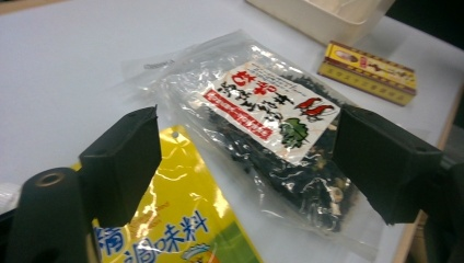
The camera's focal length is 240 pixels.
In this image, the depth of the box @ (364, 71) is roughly 0.307 m.
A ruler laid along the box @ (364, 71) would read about 0.120 m.
